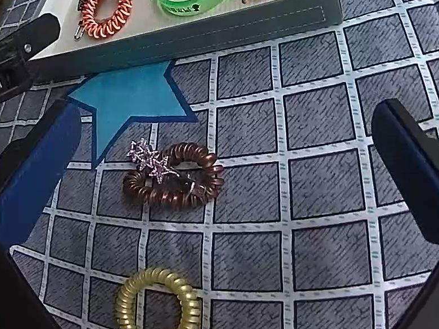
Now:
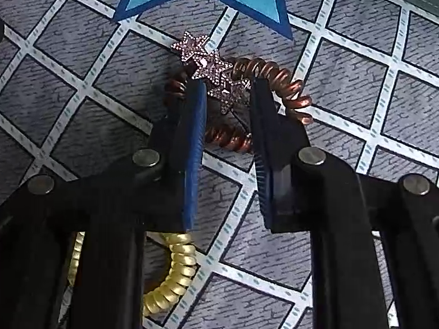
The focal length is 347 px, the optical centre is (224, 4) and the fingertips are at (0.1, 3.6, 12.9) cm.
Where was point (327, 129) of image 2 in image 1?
[244, 168]
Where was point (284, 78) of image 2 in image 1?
[201, 150]
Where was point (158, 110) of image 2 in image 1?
[136, 209]
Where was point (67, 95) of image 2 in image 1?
[86, 227]
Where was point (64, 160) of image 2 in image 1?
[99, 267]
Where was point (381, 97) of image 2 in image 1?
[277, 123]
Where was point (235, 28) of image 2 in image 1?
[160, 135]
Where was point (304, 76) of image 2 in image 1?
[214, 141]
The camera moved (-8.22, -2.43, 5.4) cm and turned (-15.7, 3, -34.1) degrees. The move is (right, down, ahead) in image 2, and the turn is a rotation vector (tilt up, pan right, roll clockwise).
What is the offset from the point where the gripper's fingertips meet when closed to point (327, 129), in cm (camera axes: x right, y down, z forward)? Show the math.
Match in image 1: (244, 168)
Lens distortion: too large to triangulate
Depth ≈ 14.1 cm
Right of the camera ≈ 4.6 cm
Down from the camera ≈ 5.5 cm
Offset = (right, down, depth) - fingertips = (4.6, 5.5, 14.1) - (0.1, 3.6, 12.9) = (4.5, 1.9, 1.2) cm
Between the fingers? no
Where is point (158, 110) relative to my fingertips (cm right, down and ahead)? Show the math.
Match in image 1: (136, 209)
Lens distortion: too large to triangulate
Depth ≈ 14.6 cm
Right of the camera ≈ -2.9 cm
Down from the camera ≈ 4.7 cm
Offset = (right, down, depth) - fingertips = (-2.9, 4.7, 14.6) - (0.1, 3.6, 12.9) = (-3.0, 1.1, 1.7) cm
Between the fingers? maybe
